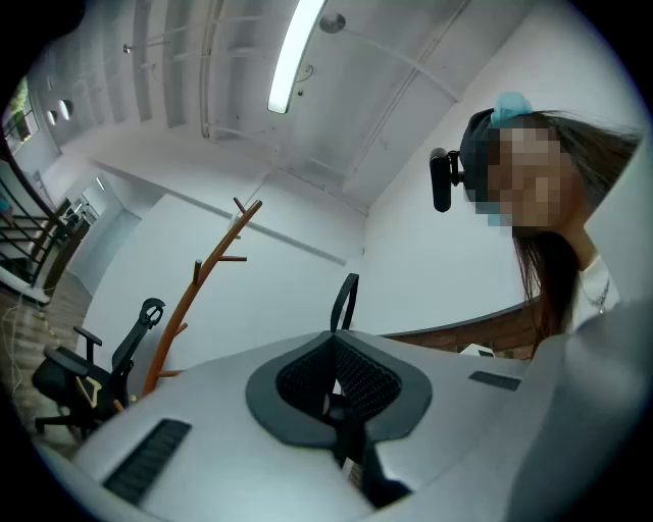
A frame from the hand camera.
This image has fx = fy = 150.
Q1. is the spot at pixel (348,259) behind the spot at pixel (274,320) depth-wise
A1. yes

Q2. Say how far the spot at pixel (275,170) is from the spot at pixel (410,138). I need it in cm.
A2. 164 cm

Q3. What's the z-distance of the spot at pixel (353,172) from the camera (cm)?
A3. 171 cm

